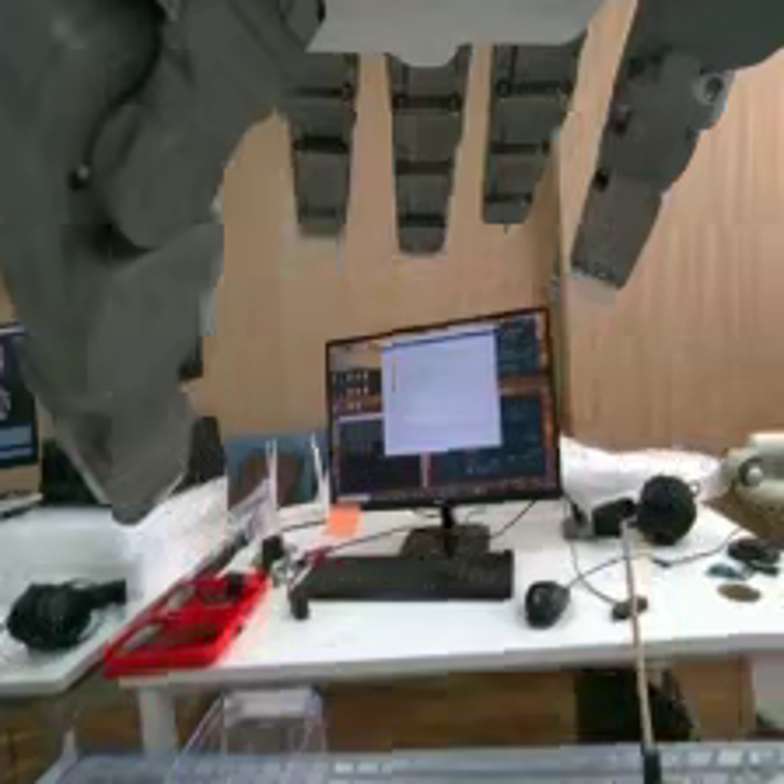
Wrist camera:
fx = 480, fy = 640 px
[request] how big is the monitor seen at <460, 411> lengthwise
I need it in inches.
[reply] Best guess, 20.7 in.
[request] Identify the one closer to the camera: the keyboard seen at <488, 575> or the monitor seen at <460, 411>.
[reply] It looks like the keyboard is nearer.
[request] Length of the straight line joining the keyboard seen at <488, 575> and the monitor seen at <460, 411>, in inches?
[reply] Around 11.6 in.
